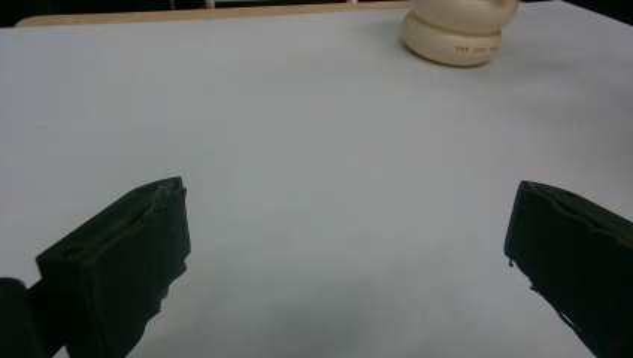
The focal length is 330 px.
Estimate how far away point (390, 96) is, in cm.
27.6
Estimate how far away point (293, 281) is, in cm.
14.9
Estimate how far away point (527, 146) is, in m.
0.239
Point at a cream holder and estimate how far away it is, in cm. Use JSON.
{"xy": [451, 30], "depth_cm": 30.6}
